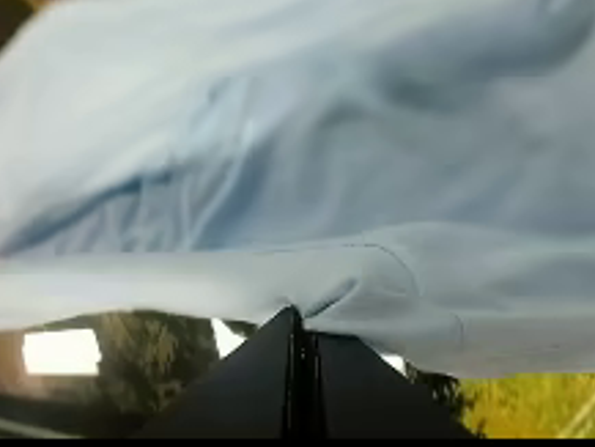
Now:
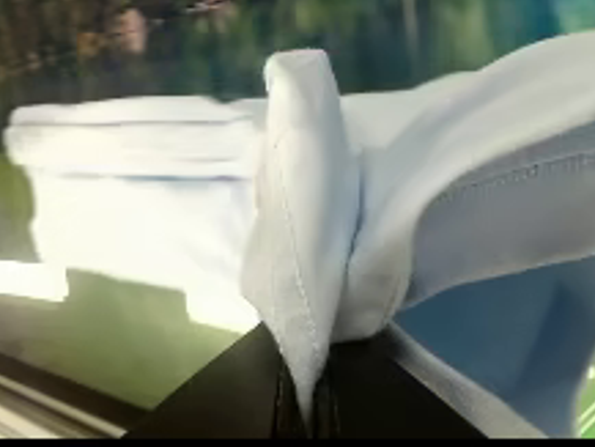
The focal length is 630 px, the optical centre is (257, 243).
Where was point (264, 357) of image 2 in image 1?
on the gripper
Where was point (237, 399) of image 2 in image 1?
on the gripper
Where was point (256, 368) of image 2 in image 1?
on the gripper
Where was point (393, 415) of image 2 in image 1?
on the gripper
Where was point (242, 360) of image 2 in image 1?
on the gripper
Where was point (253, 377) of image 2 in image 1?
on the gripper
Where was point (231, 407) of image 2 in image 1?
on the gripper
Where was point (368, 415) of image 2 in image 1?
on the gripper
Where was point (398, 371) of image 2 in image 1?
on the gripper
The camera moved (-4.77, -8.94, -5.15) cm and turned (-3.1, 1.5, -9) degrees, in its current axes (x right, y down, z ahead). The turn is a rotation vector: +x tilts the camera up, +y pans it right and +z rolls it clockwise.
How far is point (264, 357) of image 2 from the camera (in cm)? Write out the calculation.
Same point in image 1: it moves with the camera, so can't triangulate
Depth by eye ≈ 13.6 cm
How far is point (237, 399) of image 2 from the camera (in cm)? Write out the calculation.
Same point in image 1: it moves with the camera, so can't triangulate
Depth by eye ≈ 11.5 cm
